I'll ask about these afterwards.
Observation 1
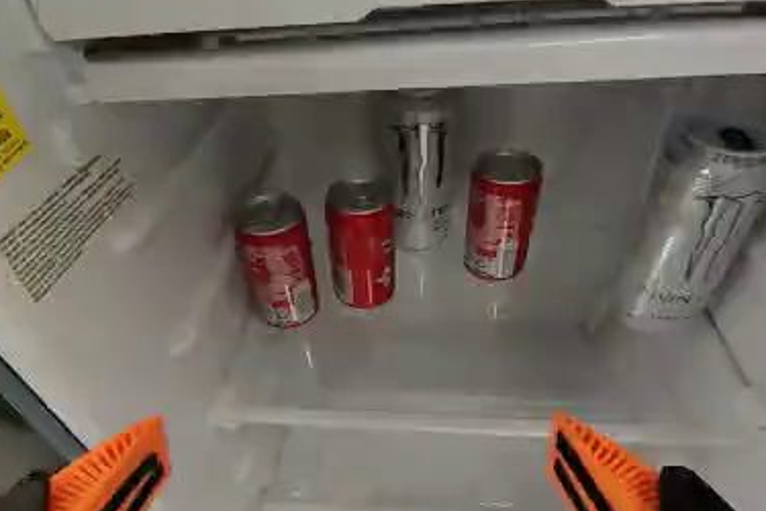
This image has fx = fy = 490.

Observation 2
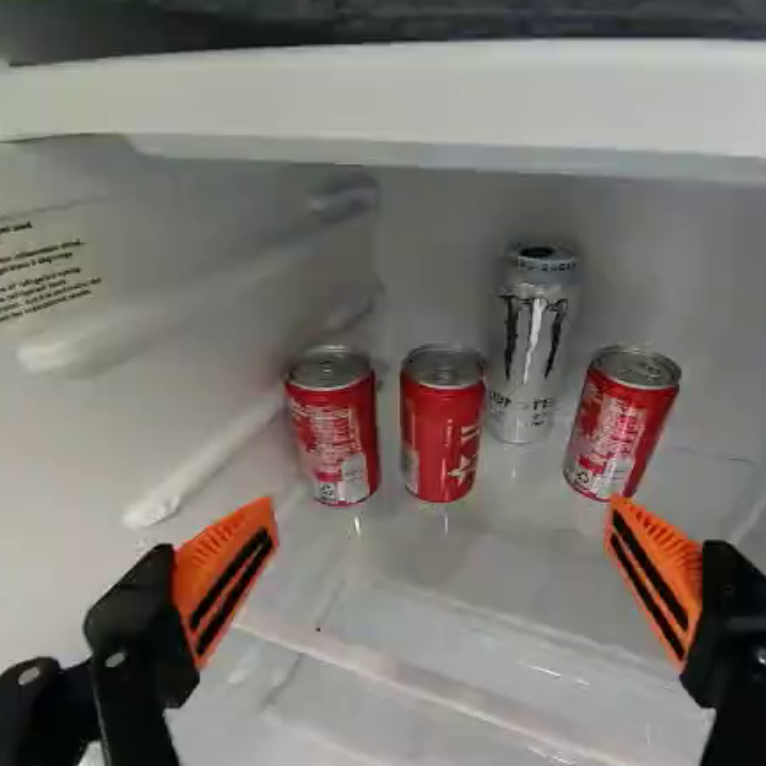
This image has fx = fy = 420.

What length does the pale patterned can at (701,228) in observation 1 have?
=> ~14.7 centimeters
